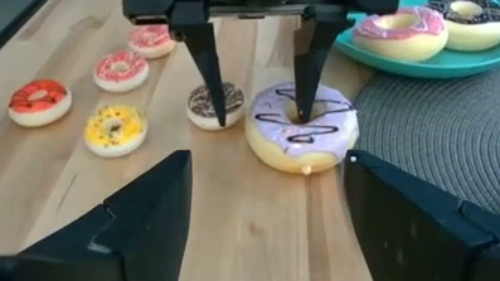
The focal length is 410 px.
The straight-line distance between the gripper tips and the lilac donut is 0.179 metres.
